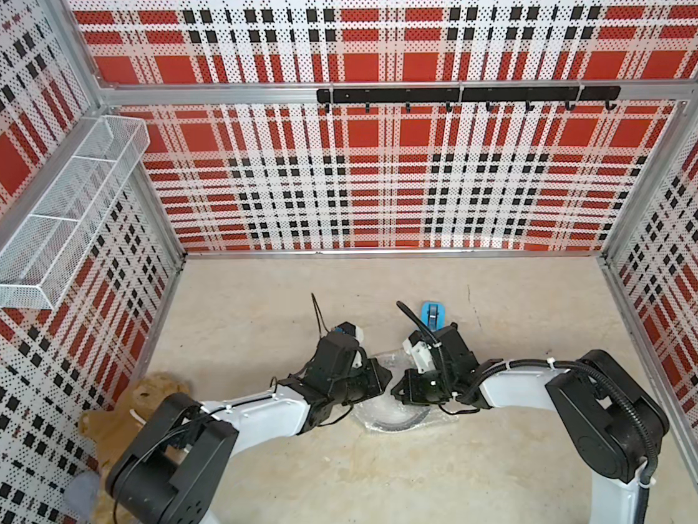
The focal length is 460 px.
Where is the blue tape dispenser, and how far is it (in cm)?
(433, 315), 104.6 cm
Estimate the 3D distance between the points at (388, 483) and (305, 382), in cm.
27.7
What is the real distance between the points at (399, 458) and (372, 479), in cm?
6.5
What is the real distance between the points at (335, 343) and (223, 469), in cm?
27.5
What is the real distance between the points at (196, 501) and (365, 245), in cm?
90.3
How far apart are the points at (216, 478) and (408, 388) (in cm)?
44.3
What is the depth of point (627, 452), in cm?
50.5
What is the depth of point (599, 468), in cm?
53.5
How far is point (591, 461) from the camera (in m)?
0.543
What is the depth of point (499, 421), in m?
0.933
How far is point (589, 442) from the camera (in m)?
0.529
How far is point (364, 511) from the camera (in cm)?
83.0
